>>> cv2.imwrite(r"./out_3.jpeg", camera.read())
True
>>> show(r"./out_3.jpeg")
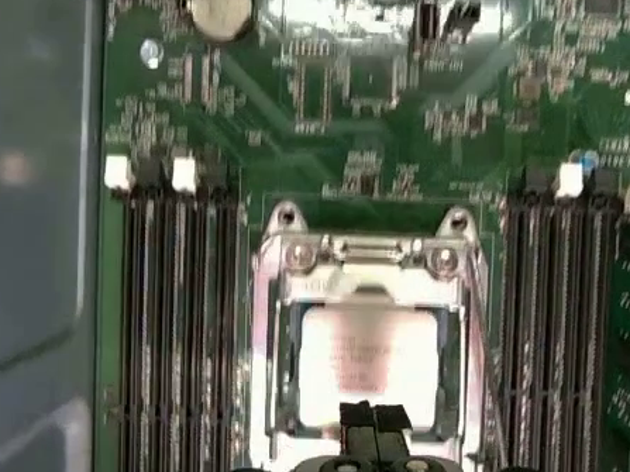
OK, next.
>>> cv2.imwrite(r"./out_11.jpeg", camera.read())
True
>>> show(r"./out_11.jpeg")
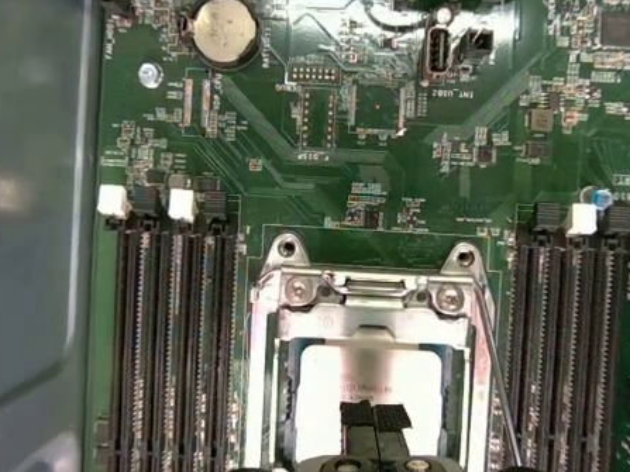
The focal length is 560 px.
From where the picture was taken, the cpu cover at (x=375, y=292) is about 17.1cm away.
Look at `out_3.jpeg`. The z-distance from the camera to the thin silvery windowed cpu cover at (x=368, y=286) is 17.6cm.
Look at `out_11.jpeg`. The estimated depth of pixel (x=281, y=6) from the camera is 17.3cm.
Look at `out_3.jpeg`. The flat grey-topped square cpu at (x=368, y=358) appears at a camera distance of 17.6cm.
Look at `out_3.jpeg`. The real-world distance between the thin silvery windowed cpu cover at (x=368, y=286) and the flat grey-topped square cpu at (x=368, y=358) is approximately 2.2cm.
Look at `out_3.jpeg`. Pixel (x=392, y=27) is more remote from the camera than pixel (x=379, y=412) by 2.3cm.
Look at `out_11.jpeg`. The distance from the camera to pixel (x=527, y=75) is 16.9cm.
